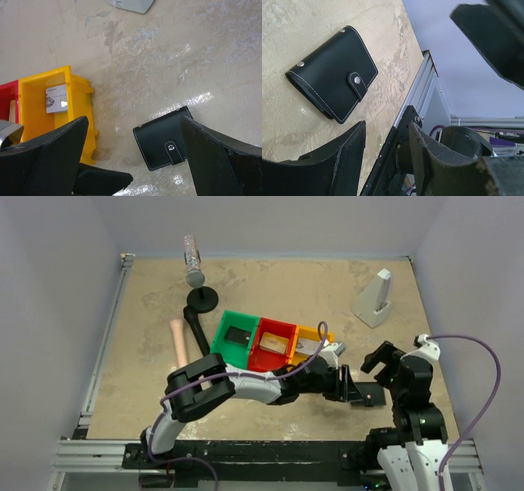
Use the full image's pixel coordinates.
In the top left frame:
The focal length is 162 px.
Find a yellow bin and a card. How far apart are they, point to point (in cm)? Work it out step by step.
Yellow bin: pixel (82, 104), depth ≈ 30.2 cm
Card: pixel (56, 98), depth ≈ 33.8 cm
Difference across the image ≈ 6.9 cm
Depth difference = 33.8 − 30.2 = 3.6 cm
Total distance = √(difference across the image² + depth difference²) = √(6.9² + 3.6²) = 7.8 cm
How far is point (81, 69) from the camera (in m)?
0.36
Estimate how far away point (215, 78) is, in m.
0.27
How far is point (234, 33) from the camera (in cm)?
27.2
